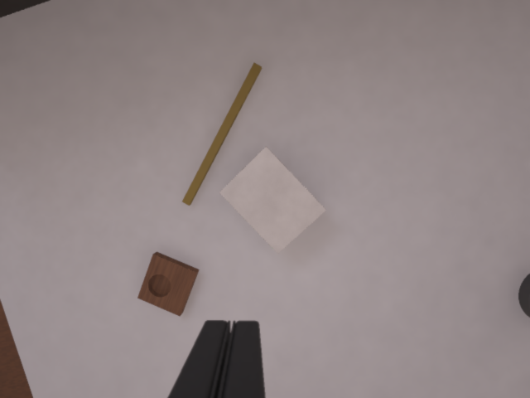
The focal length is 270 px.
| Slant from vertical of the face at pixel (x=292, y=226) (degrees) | 90 |
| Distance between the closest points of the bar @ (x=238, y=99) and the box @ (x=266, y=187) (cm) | 3.7 |
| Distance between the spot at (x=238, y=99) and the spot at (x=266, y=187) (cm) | 13.7 |
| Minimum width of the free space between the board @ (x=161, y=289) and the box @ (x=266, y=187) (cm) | 12.0 |
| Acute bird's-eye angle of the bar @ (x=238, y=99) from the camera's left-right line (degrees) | 61 |
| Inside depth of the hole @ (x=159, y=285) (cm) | 1.0 |
